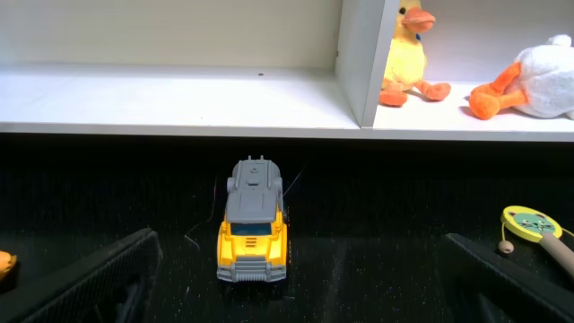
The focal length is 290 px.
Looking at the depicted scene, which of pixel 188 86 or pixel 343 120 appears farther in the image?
pixel 188 86

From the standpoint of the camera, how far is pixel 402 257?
11.13 inches

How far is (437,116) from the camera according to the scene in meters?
0.330

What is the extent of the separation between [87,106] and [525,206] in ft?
1.718

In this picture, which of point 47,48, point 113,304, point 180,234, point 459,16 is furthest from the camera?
point 47,48

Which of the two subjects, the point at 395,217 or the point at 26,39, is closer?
the point at 395,217

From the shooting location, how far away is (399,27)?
34.7 cm

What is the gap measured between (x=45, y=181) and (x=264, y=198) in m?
0.302

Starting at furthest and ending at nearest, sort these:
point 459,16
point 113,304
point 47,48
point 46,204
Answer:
1. point 47,48
2. point 459,16
3. point 46,204
4. point 113,304

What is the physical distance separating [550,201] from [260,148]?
0.384 m

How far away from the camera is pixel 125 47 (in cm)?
43.4

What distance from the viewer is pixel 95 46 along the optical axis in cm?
43.3

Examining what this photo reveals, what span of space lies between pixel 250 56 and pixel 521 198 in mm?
416

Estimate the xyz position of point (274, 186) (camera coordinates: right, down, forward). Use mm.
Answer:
(-5, 21, 262)

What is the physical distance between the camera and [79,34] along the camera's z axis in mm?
424

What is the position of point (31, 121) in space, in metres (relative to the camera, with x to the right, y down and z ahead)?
(-0.247, -0.040, 0.286)

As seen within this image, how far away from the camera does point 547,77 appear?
0.981 ft

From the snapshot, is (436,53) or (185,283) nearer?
(185,283)

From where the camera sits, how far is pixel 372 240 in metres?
0.300

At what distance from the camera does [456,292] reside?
0.086 metres

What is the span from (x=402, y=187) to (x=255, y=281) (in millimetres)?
234

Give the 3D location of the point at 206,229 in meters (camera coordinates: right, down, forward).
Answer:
(-0.077, 0.070, 0.303)

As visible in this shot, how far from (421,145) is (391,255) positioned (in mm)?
246
